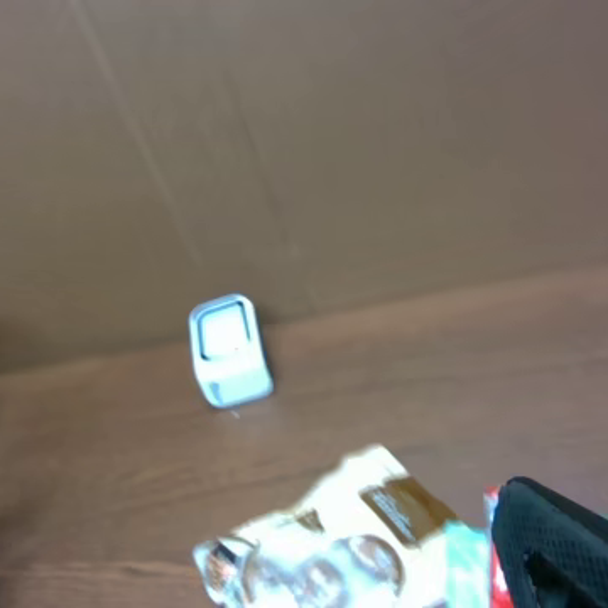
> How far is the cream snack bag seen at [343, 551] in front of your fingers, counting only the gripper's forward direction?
approximately 27.8 cm
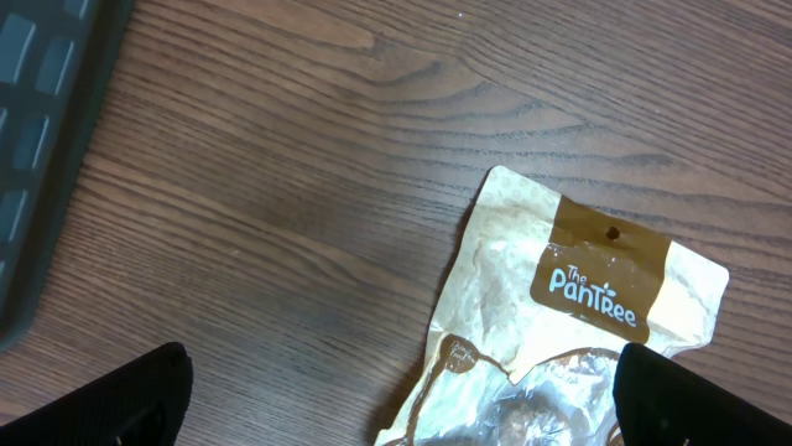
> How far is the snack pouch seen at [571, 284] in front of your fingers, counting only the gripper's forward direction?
approximately 10.9 cm
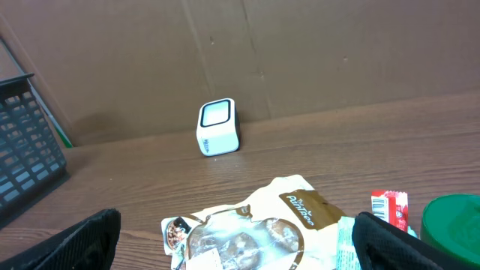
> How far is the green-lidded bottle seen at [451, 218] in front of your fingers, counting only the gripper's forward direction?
approximately 6.4 cm
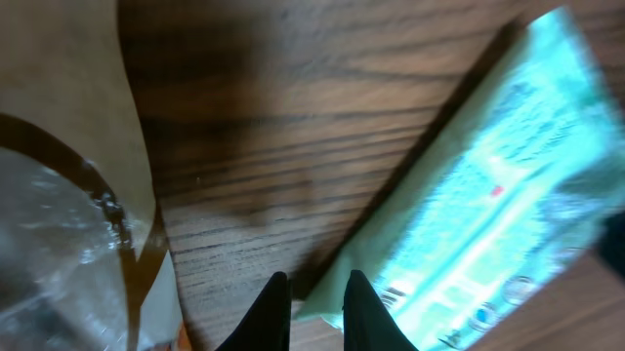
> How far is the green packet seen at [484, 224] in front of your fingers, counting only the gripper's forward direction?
approximately 2.6 cm
